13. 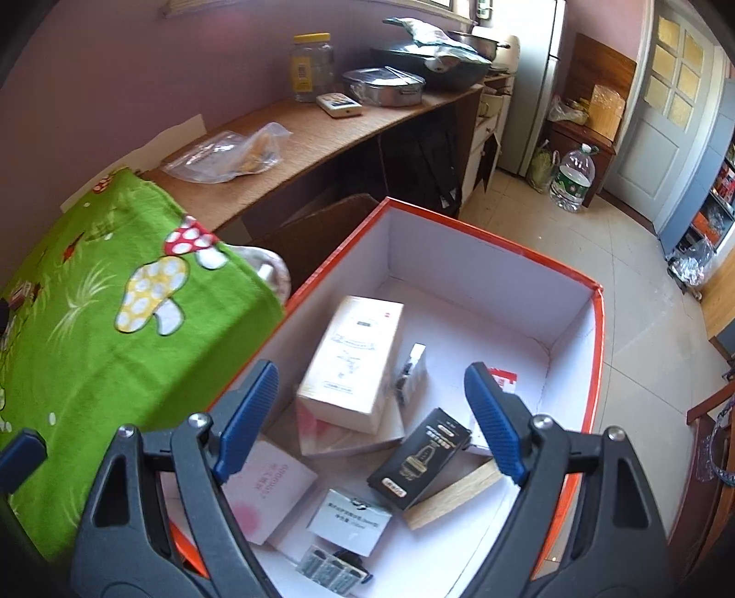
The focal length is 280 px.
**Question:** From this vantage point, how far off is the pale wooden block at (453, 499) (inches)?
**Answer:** 6.8 inches

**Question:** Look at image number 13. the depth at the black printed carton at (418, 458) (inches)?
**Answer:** 7.2 inches

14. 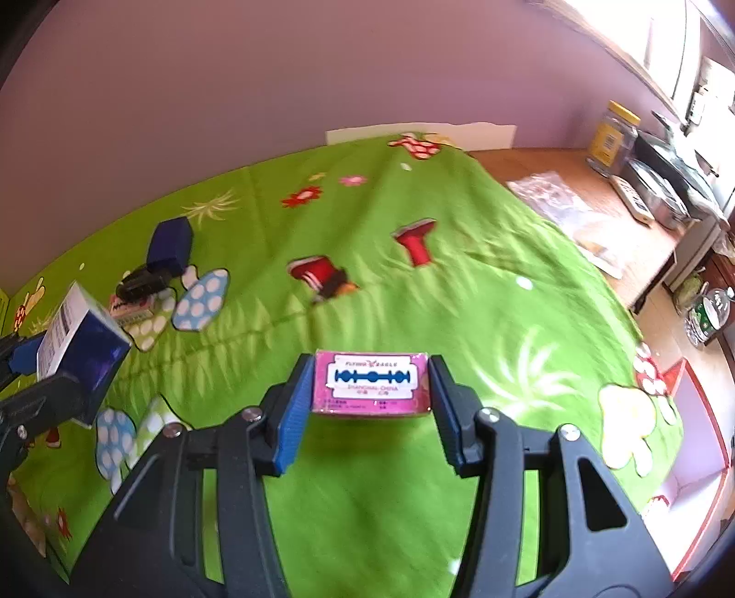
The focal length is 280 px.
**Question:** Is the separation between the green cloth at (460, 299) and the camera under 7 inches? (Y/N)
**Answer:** Y

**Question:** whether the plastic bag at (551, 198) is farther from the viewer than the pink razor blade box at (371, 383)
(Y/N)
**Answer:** Y

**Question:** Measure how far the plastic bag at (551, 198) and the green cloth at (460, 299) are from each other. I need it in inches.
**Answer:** 8.5 inches

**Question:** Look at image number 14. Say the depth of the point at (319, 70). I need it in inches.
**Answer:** 7.9 inches

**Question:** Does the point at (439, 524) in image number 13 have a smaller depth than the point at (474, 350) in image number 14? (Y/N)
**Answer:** N

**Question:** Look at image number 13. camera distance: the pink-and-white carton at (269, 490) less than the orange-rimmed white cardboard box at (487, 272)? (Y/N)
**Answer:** Y

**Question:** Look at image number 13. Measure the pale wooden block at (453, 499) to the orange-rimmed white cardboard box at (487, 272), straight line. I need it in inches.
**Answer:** 8.3 inches

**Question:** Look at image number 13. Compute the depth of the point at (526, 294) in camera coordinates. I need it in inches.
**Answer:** 9.9 inches

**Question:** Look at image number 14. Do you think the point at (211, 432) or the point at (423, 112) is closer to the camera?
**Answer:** The point at (211, 432)

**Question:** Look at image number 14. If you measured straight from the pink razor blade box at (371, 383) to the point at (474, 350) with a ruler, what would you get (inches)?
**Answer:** 1.9 inches

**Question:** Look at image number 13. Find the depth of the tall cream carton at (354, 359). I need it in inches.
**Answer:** 7.6 inches

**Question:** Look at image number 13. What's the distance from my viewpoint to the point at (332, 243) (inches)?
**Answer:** 18.5 inches

